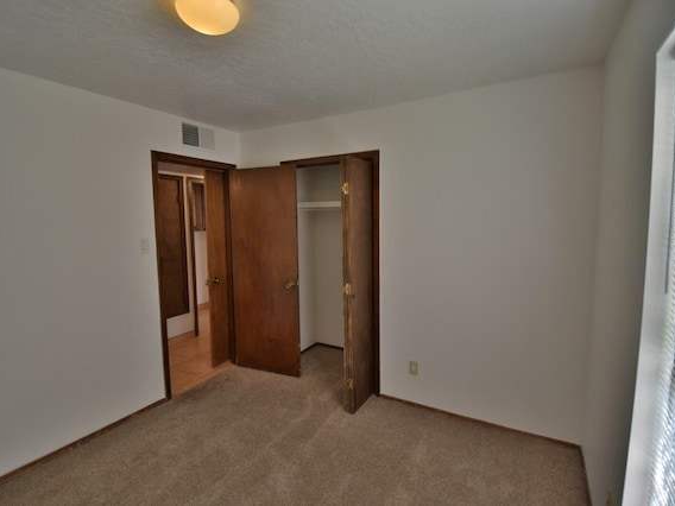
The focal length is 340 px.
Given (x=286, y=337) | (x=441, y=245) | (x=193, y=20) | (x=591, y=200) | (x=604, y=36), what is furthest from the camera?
(x=286, y=337)

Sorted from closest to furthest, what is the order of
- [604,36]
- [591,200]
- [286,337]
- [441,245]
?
[604,36] < [591,200] < [441,245] < [286,337]

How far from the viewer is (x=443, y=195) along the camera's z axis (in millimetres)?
2640

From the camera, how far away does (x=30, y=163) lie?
2.20 m

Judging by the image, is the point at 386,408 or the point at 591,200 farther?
the point at 386,408

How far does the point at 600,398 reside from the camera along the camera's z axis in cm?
179

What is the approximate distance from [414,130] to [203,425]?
282 centimetres

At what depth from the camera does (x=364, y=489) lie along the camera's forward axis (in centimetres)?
200

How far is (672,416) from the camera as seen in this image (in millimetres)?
1082

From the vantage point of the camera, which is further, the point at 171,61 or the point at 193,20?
the point at 171,61

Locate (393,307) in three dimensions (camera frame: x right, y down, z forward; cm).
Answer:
(48, 46, 292)

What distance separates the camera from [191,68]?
82.0 inches

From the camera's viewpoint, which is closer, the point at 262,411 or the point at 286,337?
the point at 262,411

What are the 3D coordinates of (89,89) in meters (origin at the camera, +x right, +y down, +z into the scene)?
(-1.74, -1.15, 2.43)

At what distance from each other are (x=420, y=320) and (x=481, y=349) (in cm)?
50

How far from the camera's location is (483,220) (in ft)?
8.21

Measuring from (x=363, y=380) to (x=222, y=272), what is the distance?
190cm

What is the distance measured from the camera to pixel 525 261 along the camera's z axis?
2378 millimetres

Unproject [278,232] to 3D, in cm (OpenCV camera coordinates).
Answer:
(-58, -20, 339)

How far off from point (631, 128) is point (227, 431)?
9.83ft

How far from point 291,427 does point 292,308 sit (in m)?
1.13

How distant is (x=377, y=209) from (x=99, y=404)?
262cm

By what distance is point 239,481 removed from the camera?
2.07 meters
